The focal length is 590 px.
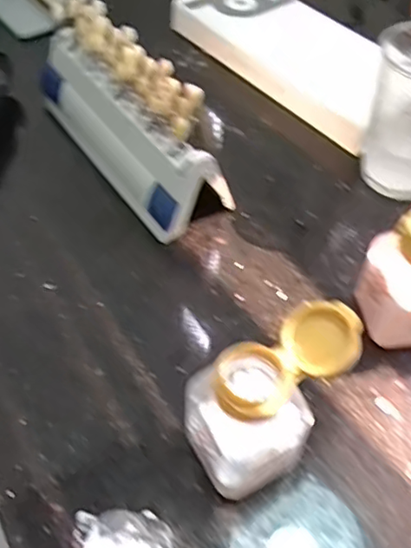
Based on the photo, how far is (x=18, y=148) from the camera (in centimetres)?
45.2

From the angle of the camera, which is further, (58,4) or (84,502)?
(58,4)

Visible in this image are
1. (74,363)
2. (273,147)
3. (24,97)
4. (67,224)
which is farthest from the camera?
(24,97)

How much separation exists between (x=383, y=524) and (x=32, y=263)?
0.756 feet

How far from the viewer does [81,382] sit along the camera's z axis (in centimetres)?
30.2

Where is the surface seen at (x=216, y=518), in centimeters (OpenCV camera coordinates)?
(0.5, 10.6, 26.2)

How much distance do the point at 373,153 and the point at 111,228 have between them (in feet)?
0.58

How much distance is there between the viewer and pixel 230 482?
0.25 m

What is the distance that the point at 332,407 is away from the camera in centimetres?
29.2

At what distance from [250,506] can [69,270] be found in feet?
0.54

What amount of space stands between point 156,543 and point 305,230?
205 mm

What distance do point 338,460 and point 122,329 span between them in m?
0.13

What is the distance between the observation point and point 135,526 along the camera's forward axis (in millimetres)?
259

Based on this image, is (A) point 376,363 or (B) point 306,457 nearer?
(B) point 306,457

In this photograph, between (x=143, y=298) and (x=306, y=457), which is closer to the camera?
(x=306, y=457)

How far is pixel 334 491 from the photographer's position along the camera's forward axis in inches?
10.61

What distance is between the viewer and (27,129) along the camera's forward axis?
1.534 feet

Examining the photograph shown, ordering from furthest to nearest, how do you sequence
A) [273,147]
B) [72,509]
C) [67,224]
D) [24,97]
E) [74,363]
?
1. [24,97]
2. [273,147]
3. [67,224]
4. [74,363]
5. [72,509]

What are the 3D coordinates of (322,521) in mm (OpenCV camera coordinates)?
(51, 108, 262)

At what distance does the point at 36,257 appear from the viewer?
350 millimetres

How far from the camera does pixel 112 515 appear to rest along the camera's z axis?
0.857ft

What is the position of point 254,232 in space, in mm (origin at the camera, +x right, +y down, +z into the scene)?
(31, -26, 371)

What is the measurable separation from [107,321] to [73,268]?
42 mm
